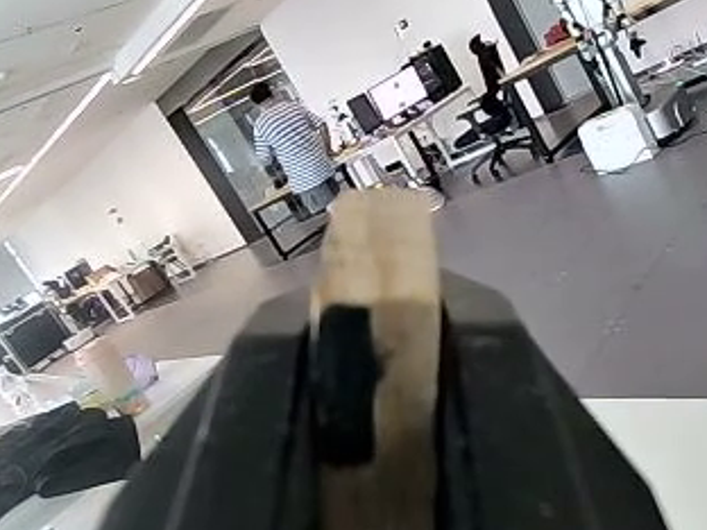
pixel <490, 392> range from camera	6.7 cm
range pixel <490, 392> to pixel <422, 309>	1.1 cm
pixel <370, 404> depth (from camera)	7.3 cm
